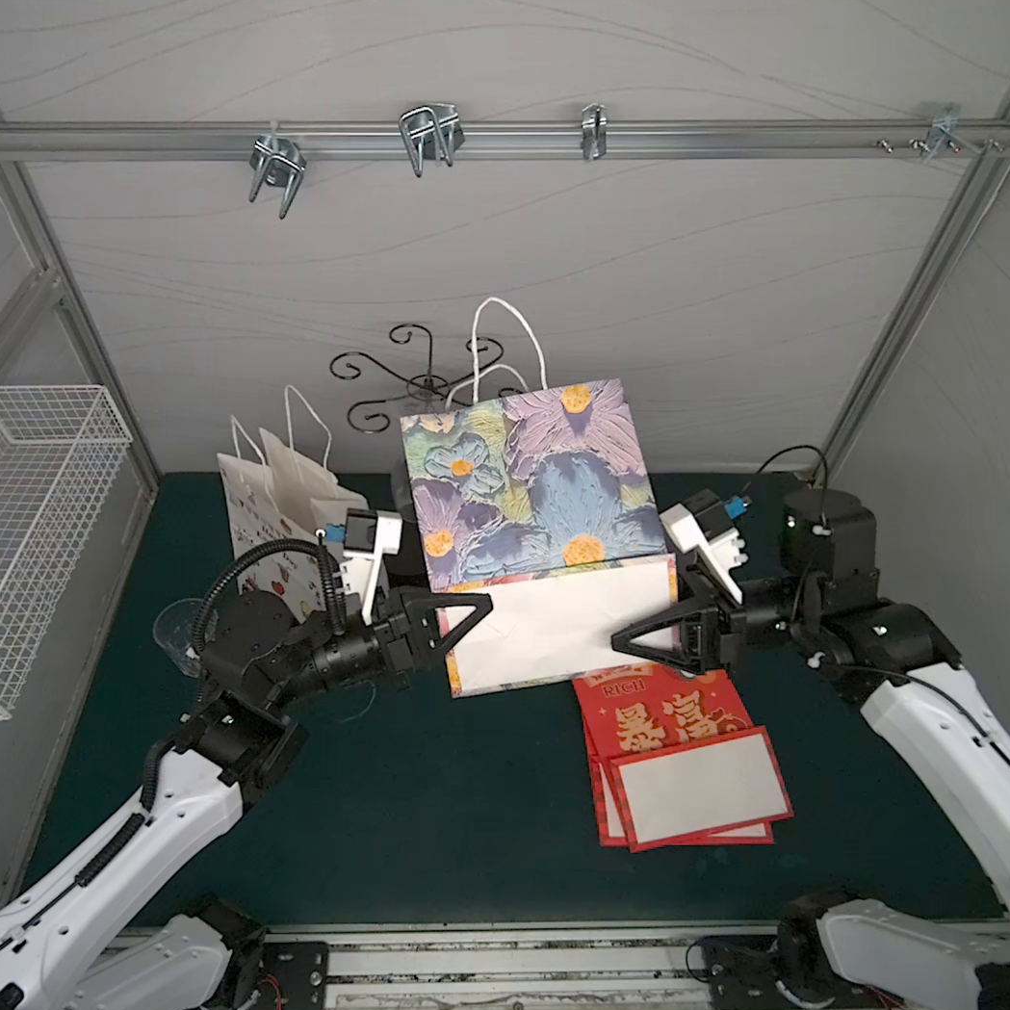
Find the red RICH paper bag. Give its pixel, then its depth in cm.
(607, 785), 87.4 cm
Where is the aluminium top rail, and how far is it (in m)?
(477, 137), 0.801 m
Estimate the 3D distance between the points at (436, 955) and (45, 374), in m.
0.90
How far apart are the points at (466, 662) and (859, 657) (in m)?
0.31
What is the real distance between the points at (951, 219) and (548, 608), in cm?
78.6
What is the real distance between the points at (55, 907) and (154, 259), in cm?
82.0
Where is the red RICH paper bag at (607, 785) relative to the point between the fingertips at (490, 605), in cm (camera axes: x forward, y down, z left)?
25.5, 24.6, -15.5
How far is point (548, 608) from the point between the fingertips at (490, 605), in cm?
5.0
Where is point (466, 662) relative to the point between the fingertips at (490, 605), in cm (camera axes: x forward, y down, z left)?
0.5, 5.2, 2.1
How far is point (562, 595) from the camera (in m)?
0.61
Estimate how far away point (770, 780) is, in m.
0.87
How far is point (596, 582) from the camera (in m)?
0.61
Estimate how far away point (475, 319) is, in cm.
63.4
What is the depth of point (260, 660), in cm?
51.2
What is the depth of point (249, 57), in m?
0.78
